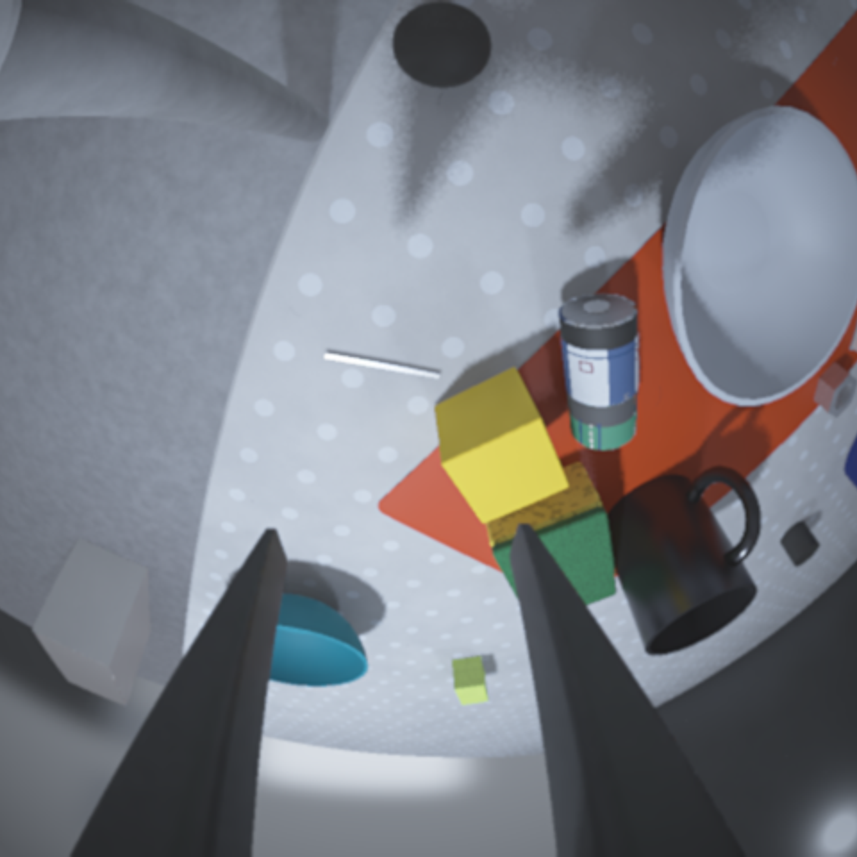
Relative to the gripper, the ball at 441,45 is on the right.
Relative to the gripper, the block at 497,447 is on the right.
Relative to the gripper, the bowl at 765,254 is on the right.
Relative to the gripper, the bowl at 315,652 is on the left.
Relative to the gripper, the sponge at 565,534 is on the right.
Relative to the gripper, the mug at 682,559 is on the right.
